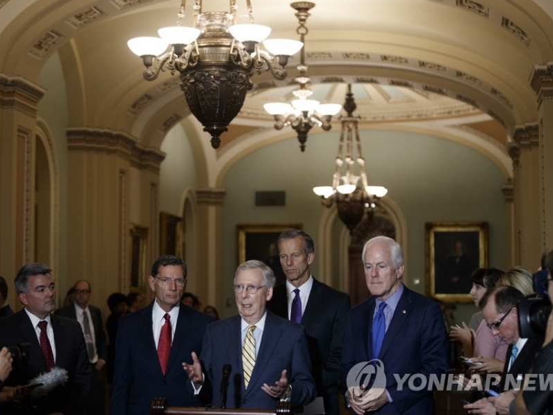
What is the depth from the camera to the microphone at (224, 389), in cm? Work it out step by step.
Opposite edges: (227, 363), (222, 408)
Physical size parallel to the image plane ≈ 19.9 cm
Size in pixels = √((227 − 222)² + (408 − 363)²) = 45 px
Focal length ≈ 950 px
Distance = focal length × physical size / size in pixels = 950 × 19.9 / 45 = 420.1 cm
